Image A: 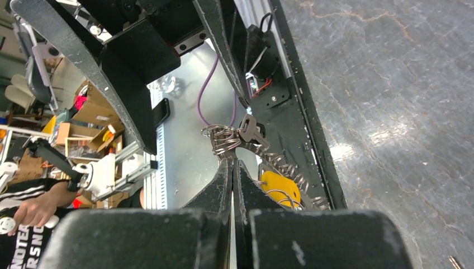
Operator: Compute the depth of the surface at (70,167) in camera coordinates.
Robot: ~86.2 centimeters
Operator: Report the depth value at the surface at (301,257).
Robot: ~3.0 centimeters
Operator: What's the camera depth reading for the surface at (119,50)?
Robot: ~18.9 centimeters
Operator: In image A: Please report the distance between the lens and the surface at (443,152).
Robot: ~33.5 centimeters
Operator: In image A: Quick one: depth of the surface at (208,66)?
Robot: ~72.5 centimeters
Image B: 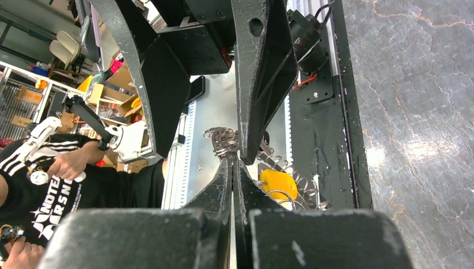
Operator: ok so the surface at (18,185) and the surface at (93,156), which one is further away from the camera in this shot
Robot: the surface at (93,156)
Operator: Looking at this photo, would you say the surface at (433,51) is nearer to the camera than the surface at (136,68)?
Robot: no
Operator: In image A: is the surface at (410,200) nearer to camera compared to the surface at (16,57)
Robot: yes
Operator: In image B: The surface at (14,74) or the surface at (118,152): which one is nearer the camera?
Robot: the surface at (118,152)
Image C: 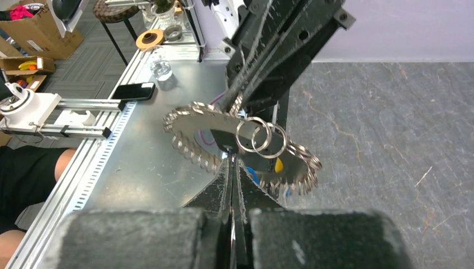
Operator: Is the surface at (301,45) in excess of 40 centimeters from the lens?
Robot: no
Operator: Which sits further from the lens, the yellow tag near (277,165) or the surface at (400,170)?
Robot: the surface at (400,170)
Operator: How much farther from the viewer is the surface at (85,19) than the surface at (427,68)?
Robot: ~226.9 centimeters
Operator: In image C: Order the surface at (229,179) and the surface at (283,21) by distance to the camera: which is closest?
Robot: the surface at (229,179)
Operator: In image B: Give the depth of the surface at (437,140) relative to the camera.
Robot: ~36.3 centimeters
